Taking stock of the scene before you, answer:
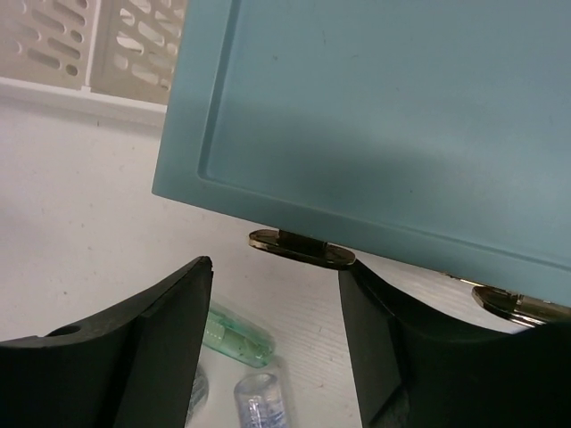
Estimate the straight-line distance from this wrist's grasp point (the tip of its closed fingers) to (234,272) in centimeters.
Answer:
11.7

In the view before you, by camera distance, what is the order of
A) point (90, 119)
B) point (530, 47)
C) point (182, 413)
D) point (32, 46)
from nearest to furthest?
1. point (530, 47)
2. point (182, 413)
3. point (32, 46)
4. point (90, 119)

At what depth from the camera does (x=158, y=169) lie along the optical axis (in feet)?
0.336

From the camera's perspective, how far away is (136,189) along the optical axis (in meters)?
0.276

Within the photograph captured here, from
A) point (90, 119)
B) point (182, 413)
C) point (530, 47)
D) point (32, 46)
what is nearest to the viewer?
point (530, 47)

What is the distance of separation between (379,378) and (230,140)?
0.072 meters

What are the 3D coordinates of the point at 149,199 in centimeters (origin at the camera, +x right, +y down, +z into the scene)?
(-10.7, -1.3, 27.4)

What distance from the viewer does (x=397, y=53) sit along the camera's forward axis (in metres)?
0.086

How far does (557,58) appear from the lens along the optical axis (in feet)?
0.256

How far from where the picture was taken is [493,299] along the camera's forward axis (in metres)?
0.110

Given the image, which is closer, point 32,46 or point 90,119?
point 32,46

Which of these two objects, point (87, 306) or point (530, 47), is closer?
point (530, 47)

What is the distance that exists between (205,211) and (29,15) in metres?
0.166

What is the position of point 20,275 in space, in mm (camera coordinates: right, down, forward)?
(-239, 53, 313)

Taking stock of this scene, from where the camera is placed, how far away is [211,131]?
0.322ft

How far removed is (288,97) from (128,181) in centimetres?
22.4

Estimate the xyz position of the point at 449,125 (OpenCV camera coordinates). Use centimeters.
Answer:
(3.9, -2.2, 8.4)

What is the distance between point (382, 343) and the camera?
8.1 centimetres

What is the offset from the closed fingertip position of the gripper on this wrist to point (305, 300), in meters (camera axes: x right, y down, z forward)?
(0.018, 0.039, 0.097)

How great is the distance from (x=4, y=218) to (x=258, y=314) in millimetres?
250

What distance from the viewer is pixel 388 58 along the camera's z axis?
0.086m

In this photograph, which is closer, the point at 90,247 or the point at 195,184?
the point at 195,184

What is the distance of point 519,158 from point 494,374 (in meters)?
0.057

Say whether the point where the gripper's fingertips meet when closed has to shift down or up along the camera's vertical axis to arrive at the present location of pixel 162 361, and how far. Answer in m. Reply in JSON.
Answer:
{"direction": "down", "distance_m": 0.019}

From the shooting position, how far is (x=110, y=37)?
7.23 inches

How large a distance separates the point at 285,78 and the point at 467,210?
56 mm

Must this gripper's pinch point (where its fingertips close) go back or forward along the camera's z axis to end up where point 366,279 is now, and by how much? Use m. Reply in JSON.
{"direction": "back", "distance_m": 0.037}
